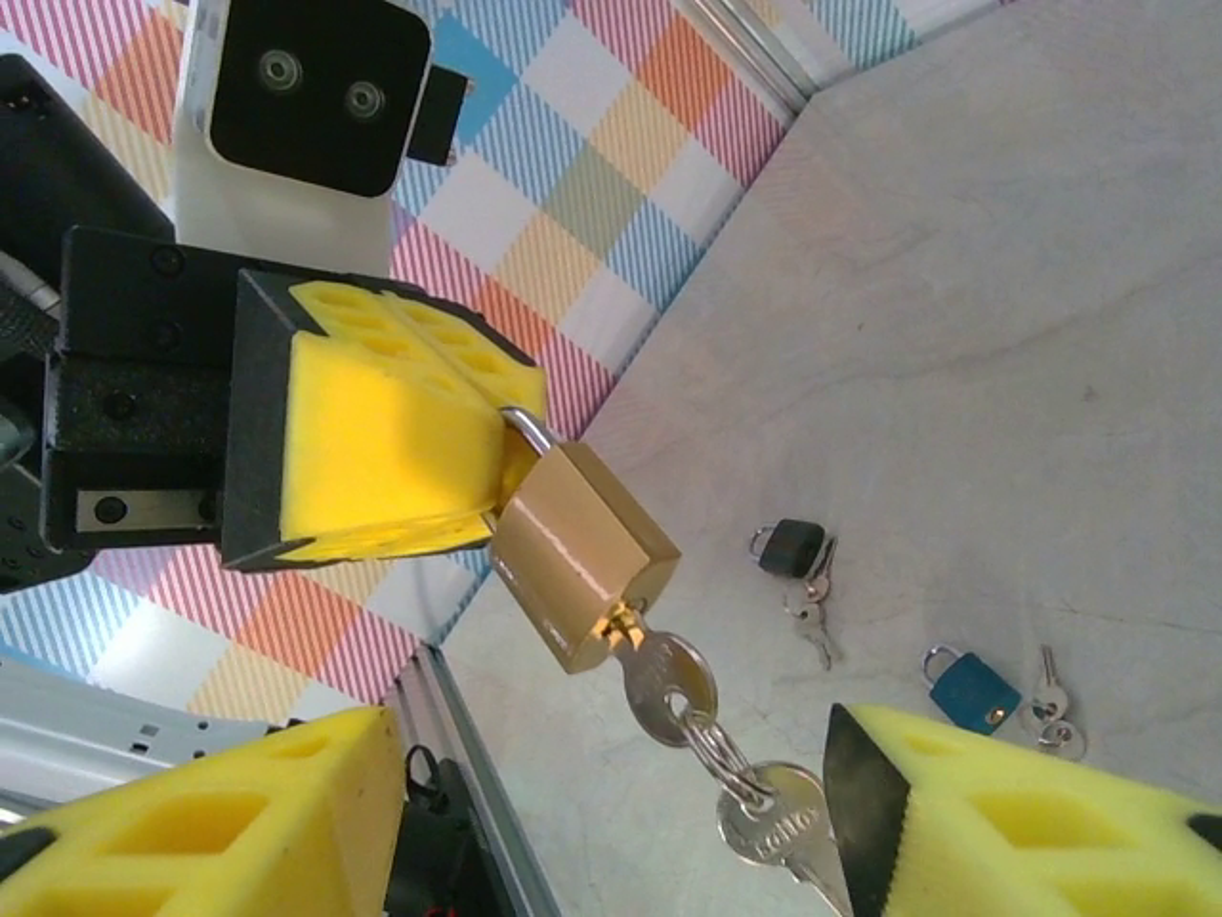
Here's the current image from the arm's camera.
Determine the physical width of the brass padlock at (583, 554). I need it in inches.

My estimate is 1.1 in.

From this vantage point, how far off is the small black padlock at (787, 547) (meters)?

That's 0.404 m.

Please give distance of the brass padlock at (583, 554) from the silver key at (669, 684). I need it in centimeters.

approx 2.1 cm

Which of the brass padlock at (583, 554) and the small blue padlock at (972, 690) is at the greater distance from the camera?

The small blue padlock is deeper.

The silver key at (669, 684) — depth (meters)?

The depth is 0.099 m.

